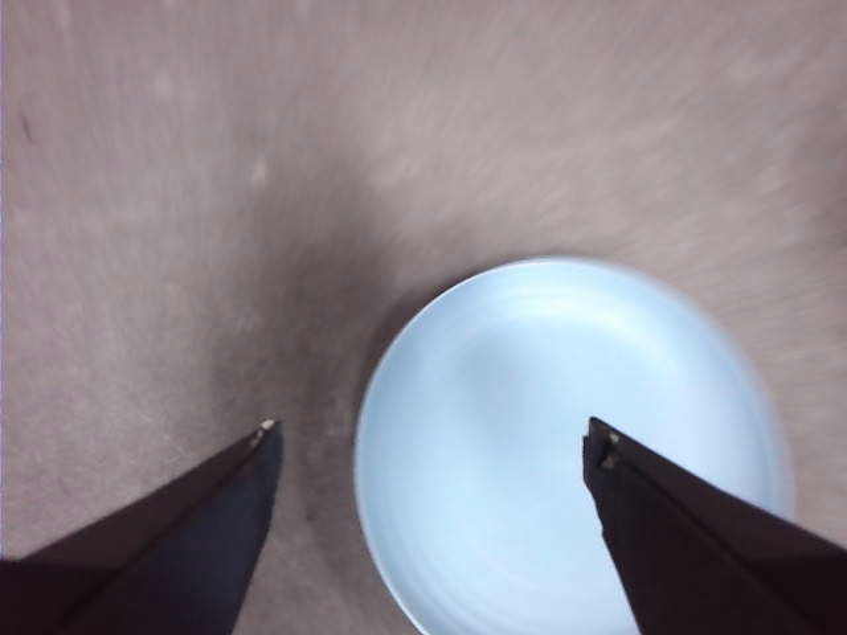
(1) Is it an upward or downward move in the gripper's image to point at the plate seen at (481,523)?
Solution: Down.
(2) Tell me the distance from the camera to the plate seen at (481,523).
Solution: Around 28.5 centimetres.
(3) I need to line up with the plate seen at (481,523). How far sideways?
Solution: 2.3 centimetres to the right.
